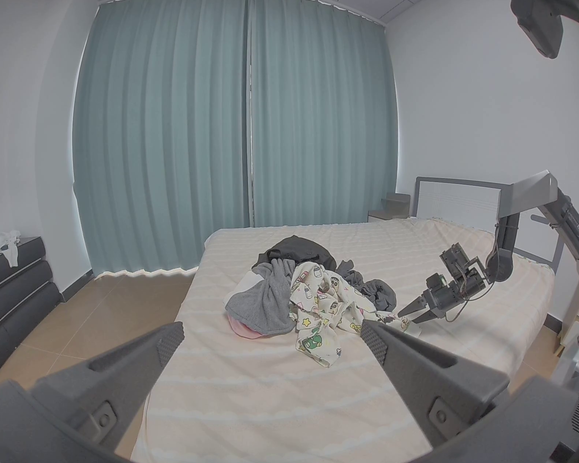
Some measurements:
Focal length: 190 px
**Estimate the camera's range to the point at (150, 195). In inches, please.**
About 52 inches.

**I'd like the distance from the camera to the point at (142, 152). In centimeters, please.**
About 121 centimeters.

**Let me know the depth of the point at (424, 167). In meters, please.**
About 1.69 meters.

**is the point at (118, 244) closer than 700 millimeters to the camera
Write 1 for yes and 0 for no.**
0

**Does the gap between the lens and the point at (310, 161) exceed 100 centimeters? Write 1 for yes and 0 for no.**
1

